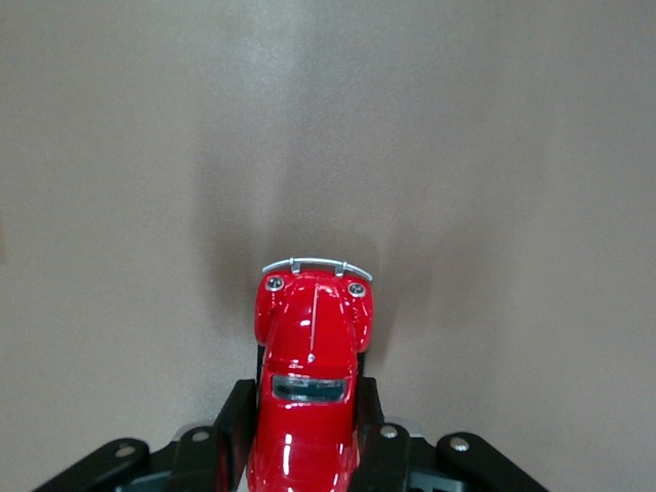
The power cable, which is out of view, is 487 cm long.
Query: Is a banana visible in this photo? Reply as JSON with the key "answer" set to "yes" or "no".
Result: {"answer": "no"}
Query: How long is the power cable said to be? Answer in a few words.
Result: 487 cm
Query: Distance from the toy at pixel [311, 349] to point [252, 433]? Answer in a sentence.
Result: It's about 0.045 m.
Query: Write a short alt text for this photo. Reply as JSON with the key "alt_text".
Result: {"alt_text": "A shiny toy car between the black jaws of a gripper, above a plain grey surface"}
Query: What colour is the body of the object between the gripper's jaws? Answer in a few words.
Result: Red
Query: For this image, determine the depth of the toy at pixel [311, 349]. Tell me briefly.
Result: Estimated at 0.134 m.
